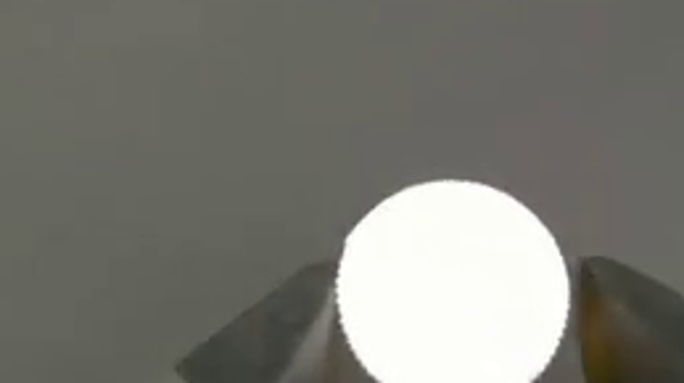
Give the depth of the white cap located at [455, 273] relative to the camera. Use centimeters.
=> 10.2 cm
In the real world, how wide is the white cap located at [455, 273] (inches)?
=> 1.1 in
